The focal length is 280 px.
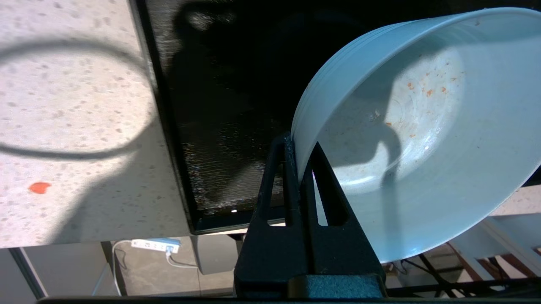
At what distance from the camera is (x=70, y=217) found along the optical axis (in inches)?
8.19

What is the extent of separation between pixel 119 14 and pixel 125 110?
5.6cm

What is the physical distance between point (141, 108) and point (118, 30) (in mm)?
46

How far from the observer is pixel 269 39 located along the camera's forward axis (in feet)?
0.54

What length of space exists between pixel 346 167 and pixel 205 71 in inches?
4.36

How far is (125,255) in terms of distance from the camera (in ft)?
4.18

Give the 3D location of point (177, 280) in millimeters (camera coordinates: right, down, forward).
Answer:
(-452, 611, 1352)

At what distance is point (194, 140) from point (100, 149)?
6.4cm

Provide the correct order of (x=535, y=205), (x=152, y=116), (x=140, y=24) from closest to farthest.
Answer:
1. (x=140, y=24)
2. (x=152, y=116)
3. (x=535, y=205)

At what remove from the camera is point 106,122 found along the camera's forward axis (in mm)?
178

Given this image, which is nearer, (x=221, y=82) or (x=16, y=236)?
(x=221, y=82)

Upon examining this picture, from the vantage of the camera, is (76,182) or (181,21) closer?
(181,21)

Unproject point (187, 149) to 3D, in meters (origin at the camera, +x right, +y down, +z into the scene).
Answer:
(-0.057, -0.005, 0.193)

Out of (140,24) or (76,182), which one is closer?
(140,24)

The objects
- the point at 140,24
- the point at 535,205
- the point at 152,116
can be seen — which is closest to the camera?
the point at 140,24

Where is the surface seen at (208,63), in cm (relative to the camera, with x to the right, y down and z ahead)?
(-3.7, -5.7, 16.8)

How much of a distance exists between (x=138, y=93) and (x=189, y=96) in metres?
0.03

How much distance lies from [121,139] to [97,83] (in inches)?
1.50

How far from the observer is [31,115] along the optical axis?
0.17m

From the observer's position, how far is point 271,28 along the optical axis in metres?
0.16

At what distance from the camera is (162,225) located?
22.3 cm

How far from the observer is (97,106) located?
17.3 centimetres

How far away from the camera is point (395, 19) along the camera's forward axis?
16.9cm
